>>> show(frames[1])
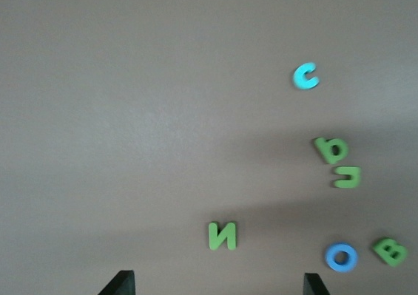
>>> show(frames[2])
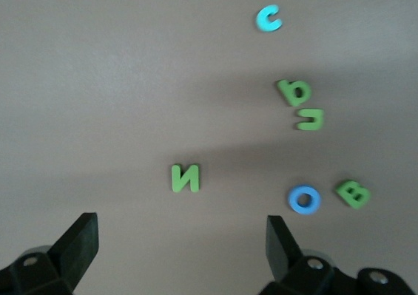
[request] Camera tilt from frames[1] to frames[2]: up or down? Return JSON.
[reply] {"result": "down"}
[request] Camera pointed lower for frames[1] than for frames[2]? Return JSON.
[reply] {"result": "no"}
